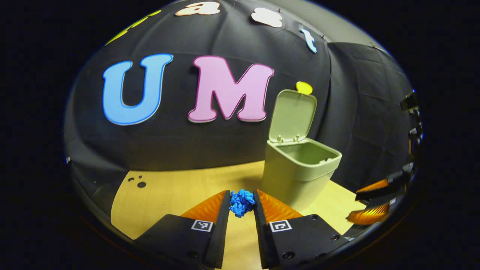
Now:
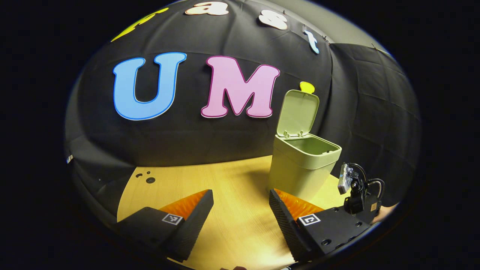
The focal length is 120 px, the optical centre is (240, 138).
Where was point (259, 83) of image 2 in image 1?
[251, 84]
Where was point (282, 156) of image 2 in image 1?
[275, 163]
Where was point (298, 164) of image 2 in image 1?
[293, 174]
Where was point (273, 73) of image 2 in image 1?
[267, 73]
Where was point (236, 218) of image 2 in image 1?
hidden
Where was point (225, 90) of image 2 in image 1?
[213, 92]
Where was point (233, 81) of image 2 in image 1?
[222, 83]
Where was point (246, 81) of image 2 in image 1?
[236, 82]
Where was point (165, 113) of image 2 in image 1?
[152, 117]
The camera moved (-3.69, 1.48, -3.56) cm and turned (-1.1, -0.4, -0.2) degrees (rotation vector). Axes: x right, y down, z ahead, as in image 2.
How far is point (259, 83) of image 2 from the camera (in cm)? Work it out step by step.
In image 1: (251, 84)
Lens distortion: too large to triangulate
Depth by eye ~ 50.4 cm
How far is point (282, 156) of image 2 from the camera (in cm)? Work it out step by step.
In image 1: (275, 163)
Lens distortion: too large to triangulate
Depth by eye ~ 37.6 cm
